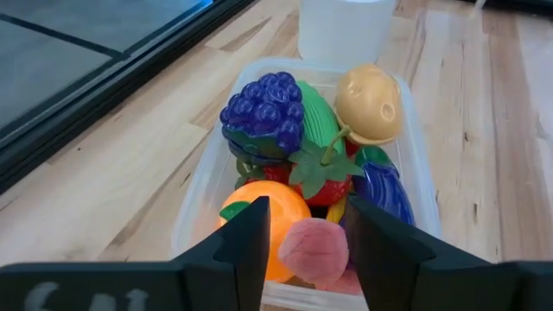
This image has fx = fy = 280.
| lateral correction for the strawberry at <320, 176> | right |
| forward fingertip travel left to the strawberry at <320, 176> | 34 millimetres |
